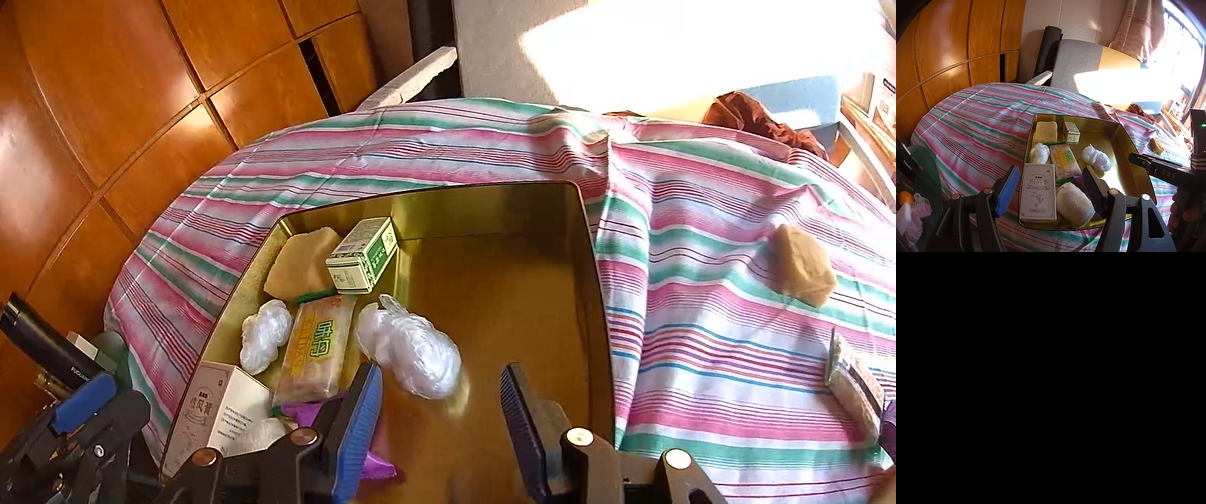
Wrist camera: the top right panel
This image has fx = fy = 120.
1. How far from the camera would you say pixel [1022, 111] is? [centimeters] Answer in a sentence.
The camera is 41.2 cm from pixel [1022, 111].
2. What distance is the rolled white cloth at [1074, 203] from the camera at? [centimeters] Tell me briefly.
Approximately 15.7 cm.
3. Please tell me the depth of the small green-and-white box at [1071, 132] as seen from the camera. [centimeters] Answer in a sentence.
It's about 28.2 cm away.
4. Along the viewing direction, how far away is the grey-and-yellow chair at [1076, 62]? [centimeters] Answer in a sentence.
I'd estimate 85.3 cm.
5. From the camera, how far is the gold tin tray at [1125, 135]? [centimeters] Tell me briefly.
Estimated at 31.1 cm.
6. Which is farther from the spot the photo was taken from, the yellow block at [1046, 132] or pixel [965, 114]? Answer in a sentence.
That's pixel [965, 114].
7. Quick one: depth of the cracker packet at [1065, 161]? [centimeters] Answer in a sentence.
I'd estimate 24.8 cm.
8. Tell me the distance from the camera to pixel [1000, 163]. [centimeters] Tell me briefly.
Roughly 25.0 cm.
